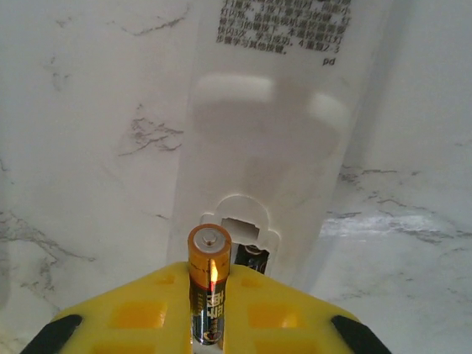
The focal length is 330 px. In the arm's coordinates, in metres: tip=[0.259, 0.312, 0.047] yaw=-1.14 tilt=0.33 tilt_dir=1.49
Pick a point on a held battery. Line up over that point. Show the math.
Held battery: at (209, 292)
Going straight down, the gripper lands at: (208, 282)
Offset right in the image ≈ 0.003 m
Offset up in the image ≈ 0.003 m
Image right, in the arm's axes = (cos(yaw), sin(yaw)) = (cos(-1.14), sin(-1.14)) = (0.418, -0.909)
Image up, in the arm's axes = (-sin(yaw), cos(yaw)) = (0.909, 0.418)
Move = offset right × image right + offset up × image up = 0.003 × (0.418, -0.909) + 0.003 × (0.909, 0.418) = (0.004, -0.001) m
Goal = tip + move = (0.259, 0.312) + (0.004, -0.001) = (0.263, 0.311) m
Length of the move = √(0.004² + (-0.001)²) = 0.004 m
Lined up before the move (within 0.02 m)? 0.004 < 0.02, so yes
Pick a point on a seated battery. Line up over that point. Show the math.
Seated battery: at (251, 258)
Going straight down, the gripper lands at: (208, 282)
Offset right in the image ≈ 0.009 m
Offset up in the image ≈ -0.001 m
Image right, in the arm's axes = (cos(yaw), sin(yaw)) = (cos(-1.14), sin(-1.14)) = (0.418, -0.909)
Image up, in the arm's axes = (-sin(yaw), cos(yaw)) = (0.909, 0.418)
Move = offset right × image right + offset up × image up = 0.009 × (0.418, -0.909) + (-0.001) × (0.909, 0.418) = (0.003, -0.009) m
Goal = tip + move = (0.259, 0.312) + (0.003, -0.009) = (0.262, 0.303) m
Length of the move = √(0.003² + (-0.009)²) = 0.009 m
Lined up before the move (within 0.02 m)? 0.009 < 0.02, so yes
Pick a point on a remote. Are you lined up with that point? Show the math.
Remote: at (289, 118)
Going straight down, the gripper lands at: (208, 282)
Offset right in the image ≈ 0.019 m
Offset up in the image ≈ 0.045 m
Image right, in the arm's axes = (cos(yaw), sin(yaw)) = (cos(-1.14), sin(-1.14)) = (0.418, -0.909)
Image up, in the arm's axes = (-sin(yaw), cos(yaw)) = (0.909, 0.418)
Move = offset right × image right + offset up × image up = 0.019 × (0.418, -0.909) + 0.045 × (0.909, 0.418) = (0.049, 0.002) m
Goal = tip + move = (0.259, 0.312) + (0.049, 0.002) = (0.308, 0.314) m
Length of the move = √(0.049² + 0.002²) = 0.049 m
Lined up (within 0.02 m)? 0.049 ≥ 0.02, so no
